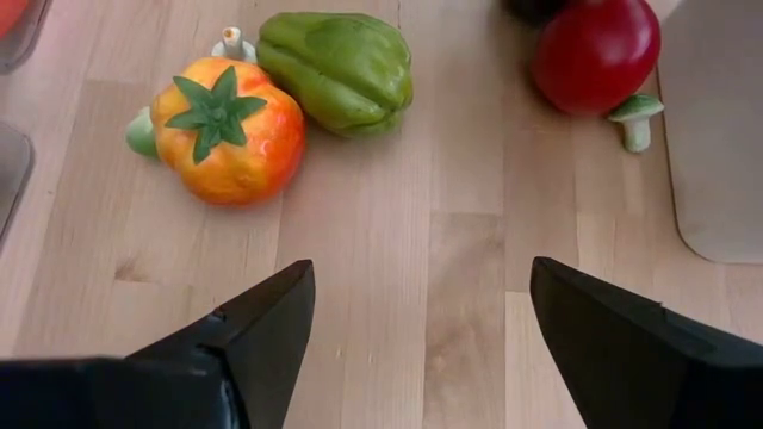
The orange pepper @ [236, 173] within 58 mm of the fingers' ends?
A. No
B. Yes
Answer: A.
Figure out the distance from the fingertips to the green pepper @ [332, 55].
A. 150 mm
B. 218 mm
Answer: A.
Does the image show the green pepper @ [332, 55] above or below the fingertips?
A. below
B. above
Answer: B.
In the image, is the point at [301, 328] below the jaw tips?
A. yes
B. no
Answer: A.
